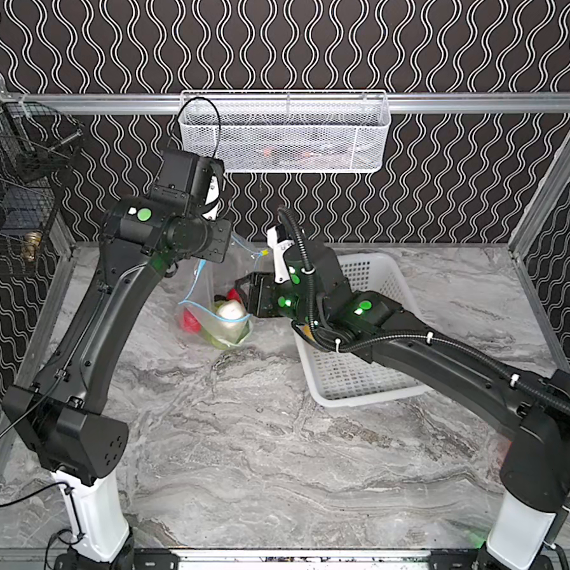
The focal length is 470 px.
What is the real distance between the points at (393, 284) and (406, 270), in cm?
15.5
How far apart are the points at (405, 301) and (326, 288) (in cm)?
45.0
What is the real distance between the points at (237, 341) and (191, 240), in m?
0.35
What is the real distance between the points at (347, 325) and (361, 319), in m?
0.02
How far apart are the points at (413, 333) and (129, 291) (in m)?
0.33
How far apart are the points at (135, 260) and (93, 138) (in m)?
0.66
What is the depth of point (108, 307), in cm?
49.0
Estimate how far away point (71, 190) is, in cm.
114.4
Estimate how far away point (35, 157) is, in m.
0.93
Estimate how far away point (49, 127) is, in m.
1.02
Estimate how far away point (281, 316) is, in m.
0.73
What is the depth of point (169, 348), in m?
1.04
